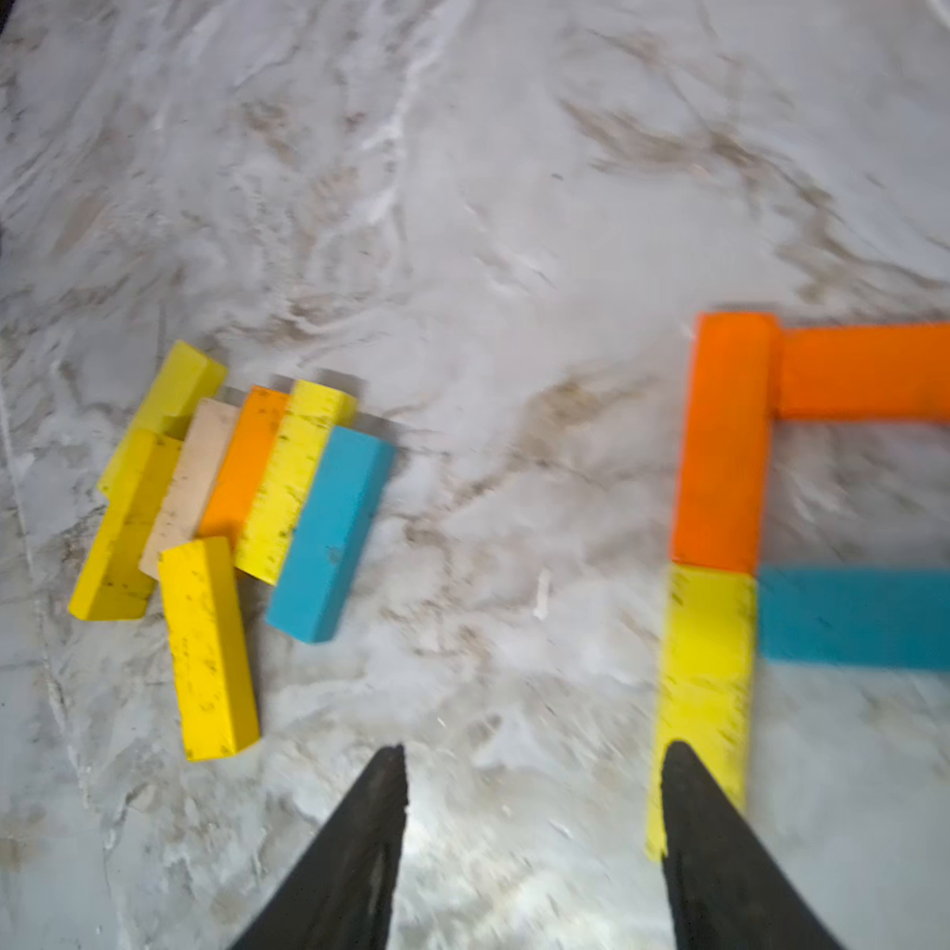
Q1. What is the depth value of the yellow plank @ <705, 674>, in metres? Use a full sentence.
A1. Measured from the camera, the yellow plank @ <705, 674> is 0.178 m away.

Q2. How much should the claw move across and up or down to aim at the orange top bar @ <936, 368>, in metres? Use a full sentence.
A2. The planar move that aligns the end effector with the orange top bar @ <936, 368> is 0.130 m to the right and 0.038 m up.

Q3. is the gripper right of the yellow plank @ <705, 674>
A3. No.

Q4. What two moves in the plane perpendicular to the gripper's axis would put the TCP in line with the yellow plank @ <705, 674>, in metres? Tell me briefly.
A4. It's 0.056 m to the right and 0.048 m down.

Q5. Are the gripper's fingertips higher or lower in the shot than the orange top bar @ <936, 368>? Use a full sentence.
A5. The gripper's fingertips are lower in the shot.

